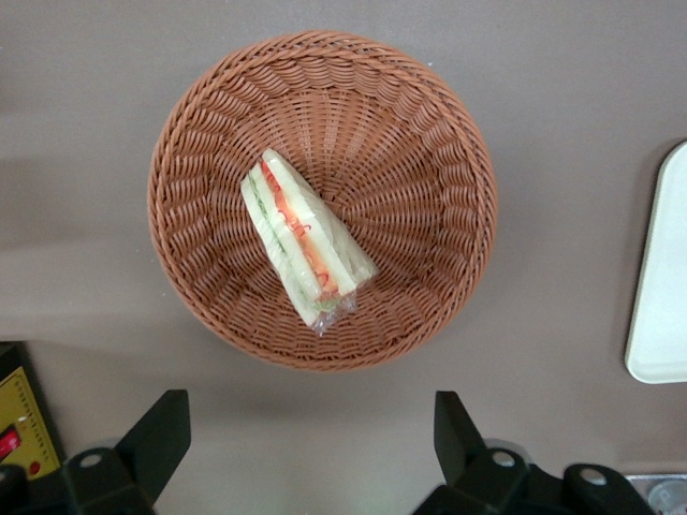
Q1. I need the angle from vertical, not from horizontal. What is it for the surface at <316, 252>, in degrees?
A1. About 46 deg.

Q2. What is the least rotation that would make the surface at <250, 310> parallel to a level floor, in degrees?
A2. About 59 deg.

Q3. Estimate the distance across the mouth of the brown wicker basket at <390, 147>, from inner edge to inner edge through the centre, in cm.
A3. About 27.3 cm.

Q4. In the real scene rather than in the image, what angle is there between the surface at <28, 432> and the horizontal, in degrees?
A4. About 88 deg.

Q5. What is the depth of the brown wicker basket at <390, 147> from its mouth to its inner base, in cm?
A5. About 4.5 cm.

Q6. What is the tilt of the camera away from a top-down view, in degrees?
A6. About 21 deg.

